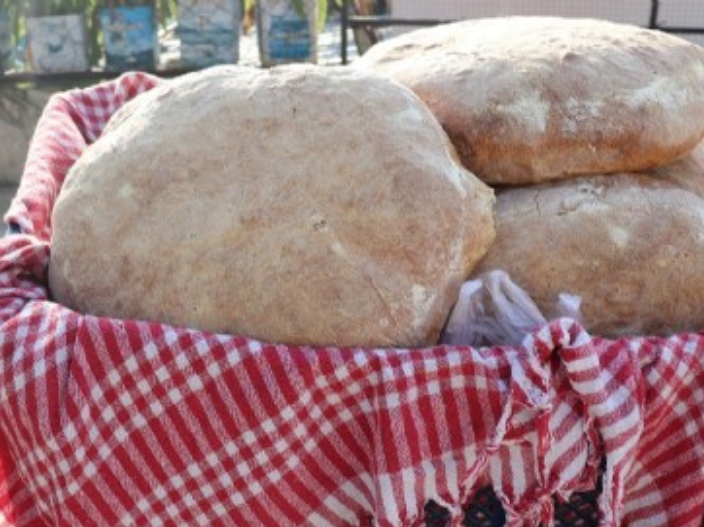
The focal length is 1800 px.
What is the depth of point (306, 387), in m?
1.336
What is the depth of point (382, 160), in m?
1.418
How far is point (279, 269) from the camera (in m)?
1.389
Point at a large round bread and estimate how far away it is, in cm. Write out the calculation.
Pixel: (271, 210)
Endpoints: (57, 210), (489, 210)
Apparent span = 489 - 57 = 432 px
Physical span ~ 34.0 cm
Distance from the camera = focal length * physical span / apparent span = 1800 * 34.0 / 432 = 141.7 cm
